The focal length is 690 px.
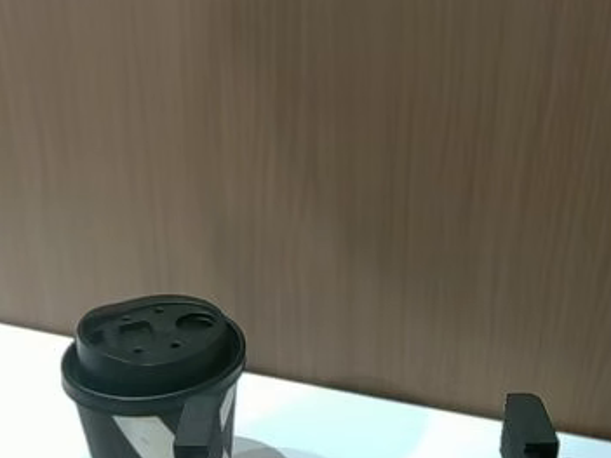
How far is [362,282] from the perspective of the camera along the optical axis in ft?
1.467

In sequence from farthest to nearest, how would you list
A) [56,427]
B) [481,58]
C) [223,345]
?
1. [56,427]
2. [481,58]
3. [223,345]

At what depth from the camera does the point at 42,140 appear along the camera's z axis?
19.62 inches

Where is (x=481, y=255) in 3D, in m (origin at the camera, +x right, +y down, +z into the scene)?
(0.107, 0.016, 0.413)

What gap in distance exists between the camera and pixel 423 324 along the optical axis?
17.36 inches

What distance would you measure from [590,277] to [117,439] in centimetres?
27.4

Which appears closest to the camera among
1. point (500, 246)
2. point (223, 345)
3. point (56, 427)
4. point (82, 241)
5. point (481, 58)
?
point (223, 345)

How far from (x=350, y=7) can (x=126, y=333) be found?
0.218 m

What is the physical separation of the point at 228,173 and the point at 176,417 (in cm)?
19.2

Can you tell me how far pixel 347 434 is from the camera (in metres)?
0.429

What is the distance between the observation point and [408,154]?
409 millimetres

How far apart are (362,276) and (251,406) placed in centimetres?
11.8

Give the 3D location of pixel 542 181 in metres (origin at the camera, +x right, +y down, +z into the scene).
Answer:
(0.134, -0.026, 0.386)

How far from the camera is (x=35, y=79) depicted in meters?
0.483

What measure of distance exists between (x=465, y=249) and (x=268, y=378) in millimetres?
175

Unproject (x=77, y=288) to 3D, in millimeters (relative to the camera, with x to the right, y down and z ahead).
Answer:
(-177, 46, 533)

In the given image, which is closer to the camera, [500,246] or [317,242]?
[500,246]

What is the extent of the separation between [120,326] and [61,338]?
0.773 feet

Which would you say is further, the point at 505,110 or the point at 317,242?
the point at 317,242

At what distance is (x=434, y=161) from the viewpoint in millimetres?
404

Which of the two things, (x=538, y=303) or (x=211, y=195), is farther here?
(x=211, y=195)

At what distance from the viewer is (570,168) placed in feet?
1.239

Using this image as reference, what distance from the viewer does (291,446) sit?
41.8 cm
